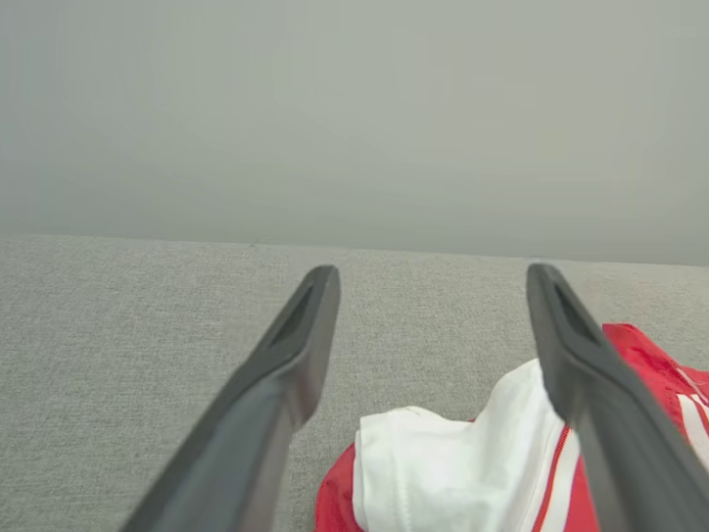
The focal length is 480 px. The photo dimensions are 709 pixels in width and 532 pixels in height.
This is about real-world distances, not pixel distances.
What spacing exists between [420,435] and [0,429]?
198 millimetres

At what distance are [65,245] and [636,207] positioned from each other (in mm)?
715

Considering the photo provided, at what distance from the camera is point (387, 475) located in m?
0.195

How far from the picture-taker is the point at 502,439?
0.685 feet

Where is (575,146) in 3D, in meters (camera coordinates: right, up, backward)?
(0.305, 0.166, -0.626)

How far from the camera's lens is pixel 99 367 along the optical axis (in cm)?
28.2

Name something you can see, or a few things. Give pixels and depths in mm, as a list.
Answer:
- garment (474, 508): 182 mm

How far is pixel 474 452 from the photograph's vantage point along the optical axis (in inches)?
8.33

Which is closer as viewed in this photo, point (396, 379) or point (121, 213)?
point (396, 379)

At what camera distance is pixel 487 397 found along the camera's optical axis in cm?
29.0

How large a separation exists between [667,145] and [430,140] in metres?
0.347

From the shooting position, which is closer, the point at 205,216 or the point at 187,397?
the point at 187,397

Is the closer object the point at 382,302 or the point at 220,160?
the point at 382,302

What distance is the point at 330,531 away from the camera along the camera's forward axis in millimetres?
204

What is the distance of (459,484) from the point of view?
19.2cm

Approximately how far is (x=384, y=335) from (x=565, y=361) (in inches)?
10.09

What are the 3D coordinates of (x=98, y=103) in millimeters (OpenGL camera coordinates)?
(-296, 190, -581)

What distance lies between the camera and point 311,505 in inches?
8.84
